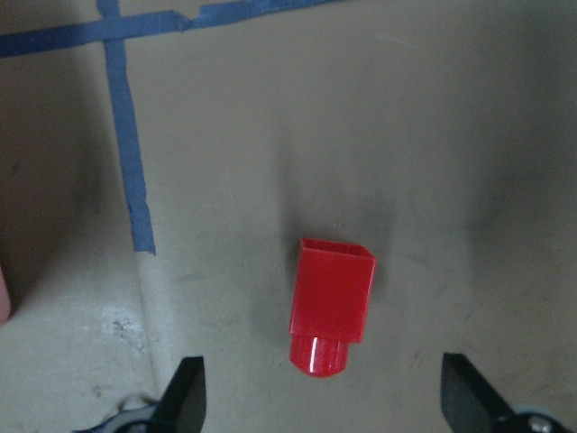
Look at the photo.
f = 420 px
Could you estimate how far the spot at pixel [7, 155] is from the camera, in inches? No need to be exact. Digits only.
8
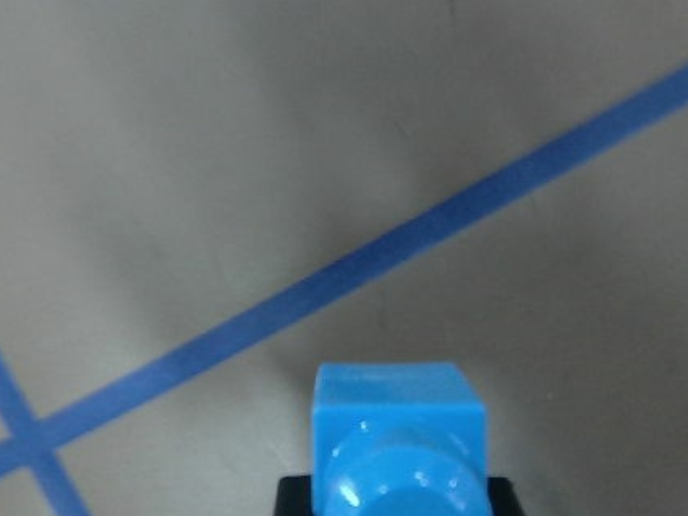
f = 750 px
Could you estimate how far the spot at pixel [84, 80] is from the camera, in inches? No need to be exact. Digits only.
8
